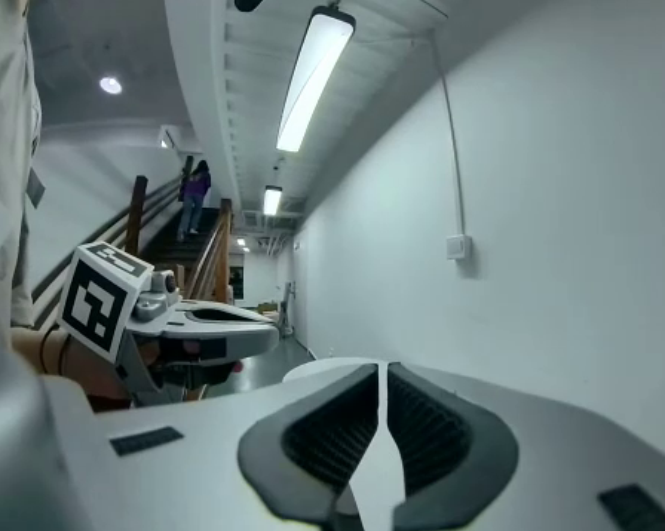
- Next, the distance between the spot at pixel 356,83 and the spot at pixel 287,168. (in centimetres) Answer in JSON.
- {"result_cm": 161.3}
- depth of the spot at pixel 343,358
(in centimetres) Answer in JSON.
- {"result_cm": 128.9}
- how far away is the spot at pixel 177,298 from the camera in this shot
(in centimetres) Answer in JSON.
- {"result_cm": 23.5}
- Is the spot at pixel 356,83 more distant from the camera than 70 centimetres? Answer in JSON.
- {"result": true}
